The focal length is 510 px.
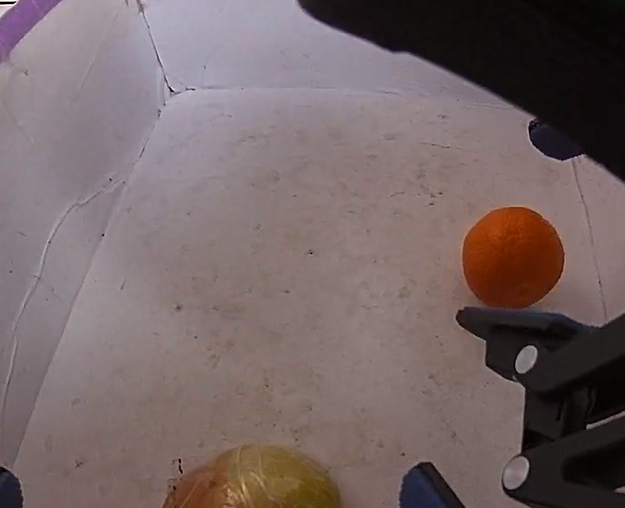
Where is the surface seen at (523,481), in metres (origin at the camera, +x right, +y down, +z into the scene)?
(0.045, 0.043, 0.088)

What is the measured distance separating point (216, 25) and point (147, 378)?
0.658ft

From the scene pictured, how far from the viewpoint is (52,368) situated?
0.646ft

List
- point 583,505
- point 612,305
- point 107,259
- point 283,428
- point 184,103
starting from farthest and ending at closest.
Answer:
1. point 184,103
2. point 107,259
3. point 612,305
4. point 283,428
5. point 583,505

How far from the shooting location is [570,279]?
0.211 meters

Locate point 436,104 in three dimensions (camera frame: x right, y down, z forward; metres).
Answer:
(0.074, -0.088, 0.283)

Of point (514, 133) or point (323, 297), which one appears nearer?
point (323, 297)

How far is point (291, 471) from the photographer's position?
0.470 ft

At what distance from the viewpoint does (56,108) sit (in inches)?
7.92

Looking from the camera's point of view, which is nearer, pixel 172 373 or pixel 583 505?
pixel 583 505

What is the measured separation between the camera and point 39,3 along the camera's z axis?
18.0 cm

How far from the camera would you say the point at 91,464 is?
0.561ft

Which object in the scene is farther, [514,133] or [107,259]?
[514,133]

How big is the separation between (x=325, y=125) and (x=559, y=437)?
21.8 centimetres

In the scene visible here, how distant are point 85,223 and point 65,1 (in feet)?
0.365

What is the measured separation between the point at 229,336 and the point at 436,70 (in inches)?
7.60

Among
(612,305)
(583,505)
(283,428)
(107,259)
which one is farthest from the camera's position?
(107,259)

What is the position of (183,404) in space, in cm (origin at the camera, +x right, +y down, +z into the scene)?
(-5.0, 5.8, 18.6)

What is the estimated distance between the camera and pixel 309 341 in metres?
0.199

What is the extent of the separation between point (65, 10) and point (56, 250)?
0.378 feet

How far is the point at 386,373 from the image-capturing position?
0.623 feet

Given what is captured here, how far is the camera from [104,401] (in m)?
0.187

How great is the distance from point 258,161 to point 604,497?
0.224 m
